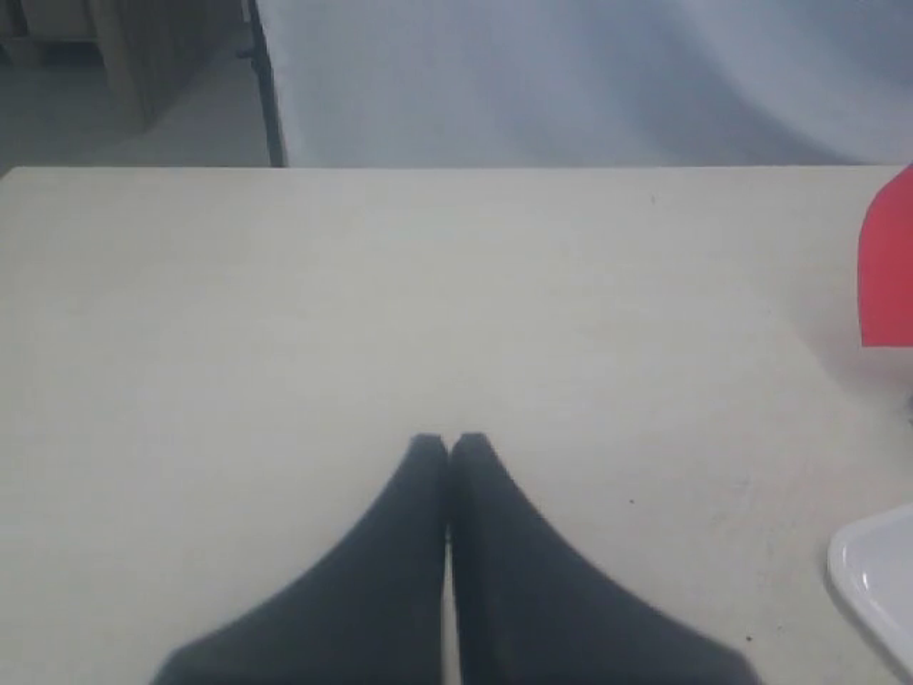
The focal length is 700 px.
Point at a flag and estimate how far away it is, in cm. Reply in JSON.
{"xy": [893, 280], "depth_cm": 36.9}
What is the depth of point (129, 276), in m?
0.503
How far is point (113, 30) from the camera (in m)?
2.285
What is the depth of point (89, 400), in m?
0.397
